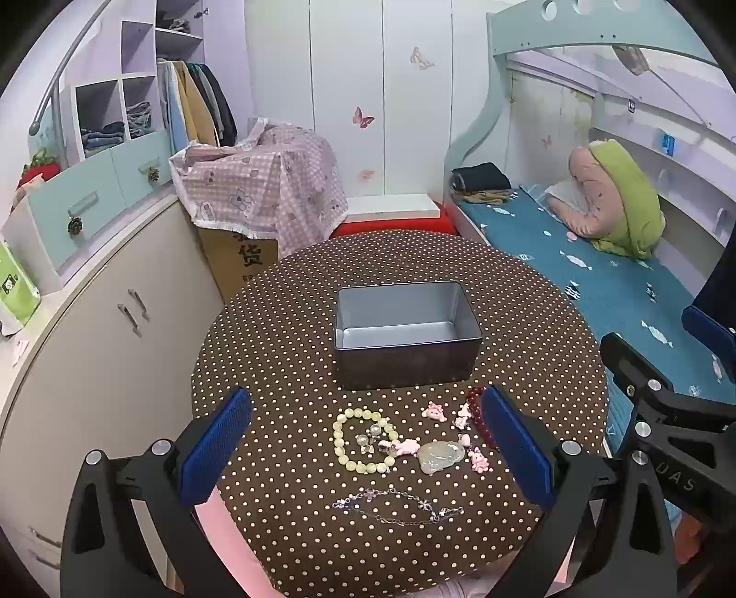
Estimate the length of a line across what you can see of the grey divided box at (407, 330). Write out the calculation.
True span ≈ 11.7 cm
Edges: (404, 284), (411, 385)
Apparent span = √((411 - 404)² + (385 - 284)²) = 101 px
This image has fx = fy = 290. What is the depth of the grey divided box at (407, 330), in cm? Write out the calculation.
Depth = focal length · true span / apparent span = 290 · 11.7 / 101 = 33.6 cm
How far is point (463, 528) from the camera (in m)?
0.181
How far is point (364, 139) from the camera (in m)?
1.466
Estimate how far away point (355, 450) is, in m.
0.249
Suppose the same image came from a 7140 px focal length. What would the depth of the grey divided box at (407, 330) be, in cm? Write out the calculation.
Depth = focal length · true span / apparent span = 7140 · 11.7 / 101 = 827.1 cm
